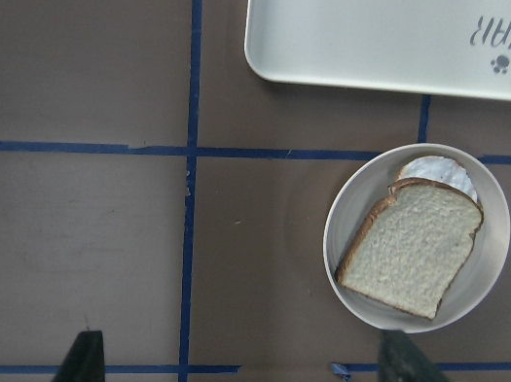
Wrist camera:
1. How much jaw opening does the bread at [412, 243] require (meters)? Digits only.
0.109
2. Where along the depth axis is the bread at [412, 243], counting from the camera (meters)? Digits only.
0.450
